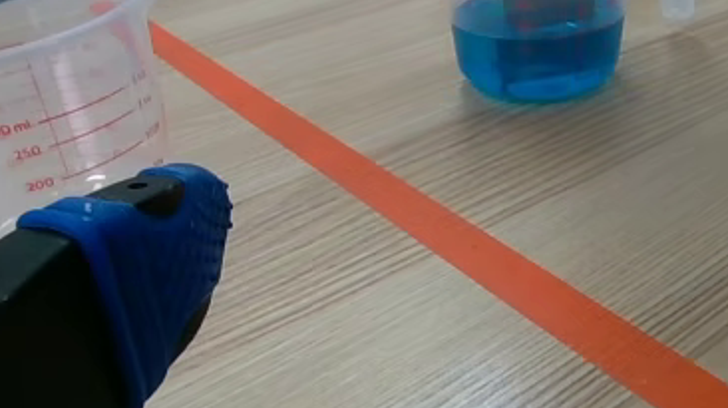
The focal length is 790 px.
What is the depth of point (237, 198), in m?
0.300
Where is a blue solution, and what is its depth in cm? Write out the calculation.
Position in the image: (555, 60)
Opposite edges: (456, 49), (619, 46)
Apparent span = sqrt((619 - 456)^2 + (49 - 46)^2) = 163 px
Actual span: about 7.3 cm
Depth = focal length * actual span / apparent span = 790 * 7.3 / 163 = 35.4 cm
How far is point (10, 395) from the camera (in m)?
0.078
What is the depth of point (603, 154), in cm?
30.9
